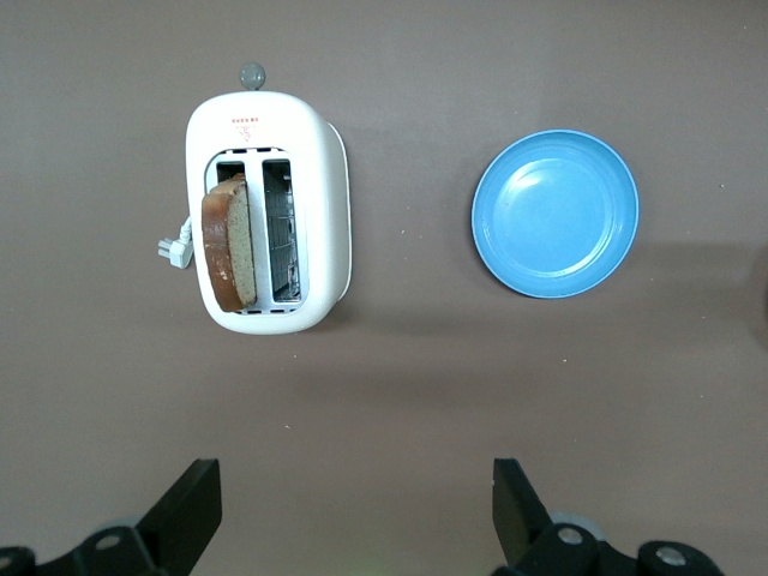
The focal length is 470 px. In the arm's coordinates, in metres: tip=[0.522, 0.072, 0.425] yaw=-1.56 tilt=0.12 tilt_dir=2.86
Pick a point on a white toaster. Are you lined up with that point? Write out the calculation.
White toaster: at (316, 193)
Going straight down, the gripper lands at: (391, 271)
Offset right in the picture ≈ -0.062 m
Offset up in the picture ≈ 0.098 m
Picture right, in the arm's axes = (cos(yaw), sin(yaw)) = (cos(-1.56), sin(-1.56)) = (0.011, -1.000)
Picture up, in the arm's axes = (-sin(yaw), cos(yaw)) = (1.000, 0.011)
Move = offset right × picture right + offset up × picture up = -0.062 × (0.011, -1.000) + 0.098 × (1.000, 0.011) = (0.097, 0.063) m
New position = tip + move = (0.522, 0.072) + (0.097, 0.063) = (0.619, 0.135) m
Length of the move = √(0.097² + 0.063²) = 0.116 m
Lined up (within 0.02 m)? 0.116 ≥ 0.02, so no
